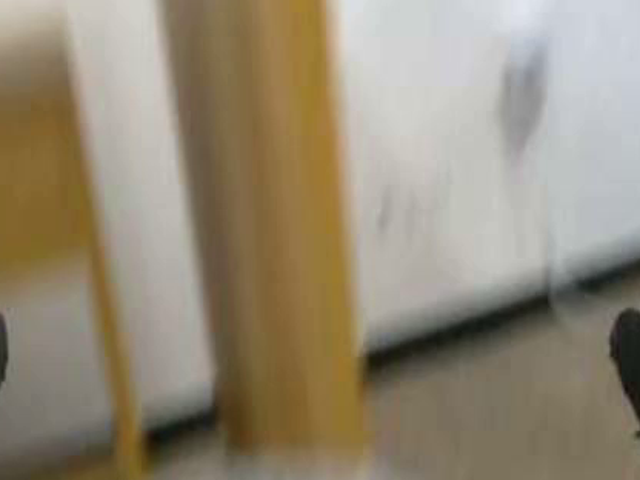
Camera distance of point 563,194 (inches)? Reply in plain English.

In camera coordinates, point 563,194 has a depth of 45.8 inches.

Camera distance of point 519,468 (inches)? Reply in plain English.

In camera coordinates, point 519,468 has a depth of 39.6 inches.

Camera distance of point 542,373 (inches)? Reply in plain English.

In camera coordinates, point 542,373 has a depth of 45.7 inches.

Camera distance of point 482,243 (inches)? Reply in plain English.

In camera coordinates, point 482,243 has a depth of 44.6 inches.

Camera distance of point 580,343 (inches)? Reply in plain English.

In camera coordinates, point 580,343 has a depth of 47.9 inches.

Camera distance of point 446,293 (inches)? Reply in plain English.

In camera coordinates, point 446,293 has a depth of 44.5 inches.

